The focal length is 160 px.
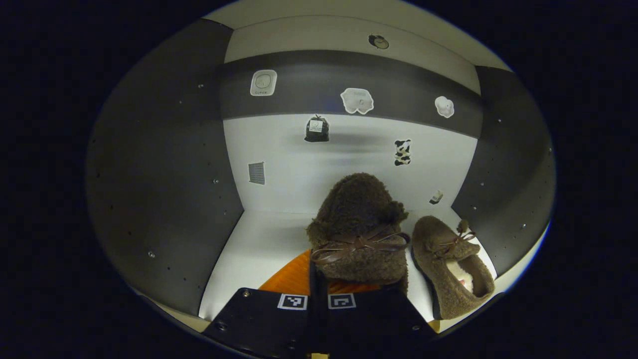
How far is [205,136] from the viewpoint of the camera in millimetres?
176

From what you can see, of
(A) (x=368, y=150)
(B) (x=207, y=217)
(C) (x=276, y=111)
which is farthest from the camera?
(A) (x=368, y=150)

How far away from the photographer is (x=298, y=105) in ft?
0.757

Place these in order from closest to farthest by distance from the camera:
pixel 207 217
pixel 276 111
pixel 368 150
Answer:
1. pixel 207 217
2. pixel 276 111
3. pixel 368 150

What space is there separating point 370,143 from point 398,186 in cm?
12.8

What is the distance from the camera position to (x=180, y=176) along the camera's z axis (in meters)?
0.132

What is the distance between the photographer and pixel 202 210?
6.80 inches

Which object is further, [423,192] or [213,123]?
[423,192]

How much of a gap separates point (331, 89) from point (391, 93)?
0.346 feet

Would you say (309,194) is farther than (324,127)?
Yes

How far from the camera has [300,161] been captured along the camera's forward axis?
11.08 inches

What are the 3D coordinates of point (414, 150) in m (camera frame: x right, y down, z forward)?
(0.194, -0.074, 0.271)

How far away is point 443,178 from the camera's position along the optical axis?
30.6 cm

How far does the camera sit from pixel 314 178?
0.300 metres

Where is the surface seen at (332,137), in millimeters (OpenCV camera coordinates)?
(25, -87, 259)

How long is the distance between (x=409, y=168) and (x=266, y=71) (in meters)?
0.338

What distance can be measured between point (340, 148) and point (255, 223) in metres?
0.230

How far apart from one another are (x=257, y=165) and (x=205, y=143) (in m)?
0.115

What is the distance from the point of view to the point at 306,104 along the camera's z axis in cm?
23.1

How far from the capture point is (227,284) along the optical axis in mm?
154

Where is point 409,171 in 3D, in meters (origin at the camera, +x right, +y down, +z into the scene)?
(0.193, -0.027, 0.296)

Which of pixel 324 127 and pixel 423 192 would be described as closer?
pixel 324 127

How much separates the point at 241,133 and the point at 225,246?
22.5cm
